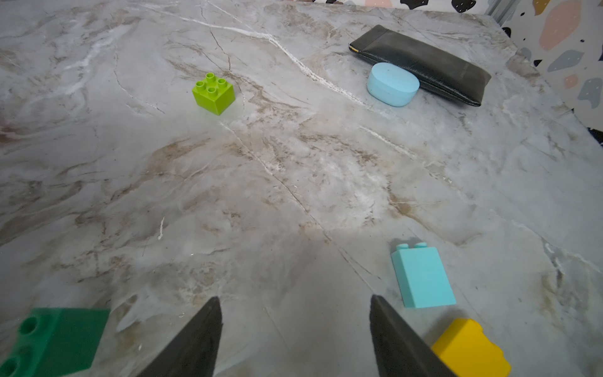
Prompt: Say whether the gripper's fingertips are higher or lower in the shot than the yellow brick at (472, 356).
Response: In the shot, the gripper's fingertips appear higher than the yellow brick at (472, 356).

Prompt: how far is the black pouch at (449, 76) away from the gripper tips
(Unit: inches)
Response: Distance is 11.9 in.

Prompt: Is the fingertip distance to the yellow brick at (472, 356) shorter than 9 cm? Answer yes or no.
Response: no

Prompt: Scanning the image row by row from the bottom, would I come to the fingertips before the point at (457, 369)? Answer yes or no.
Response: No.

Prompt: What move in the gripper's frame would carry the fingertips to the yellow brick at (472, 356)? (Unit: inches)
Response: Move 4.5 in right, 2.6 in down and 0.6 in forward.

